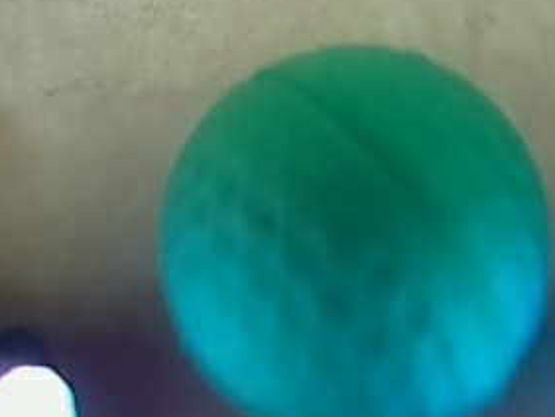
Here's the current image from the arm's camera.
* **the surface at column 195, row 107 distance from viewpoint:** 0.085 meters.
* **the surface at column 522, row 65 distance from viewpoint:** 0.084 meters.
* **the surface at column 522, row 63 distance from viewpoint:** 0.084 meters.
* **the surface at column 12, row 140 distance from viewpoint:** 0.086 meters.
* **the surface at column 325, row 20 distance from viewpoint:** 0.083 meters.
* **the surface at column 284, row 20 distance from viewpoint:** 0.083 meters.
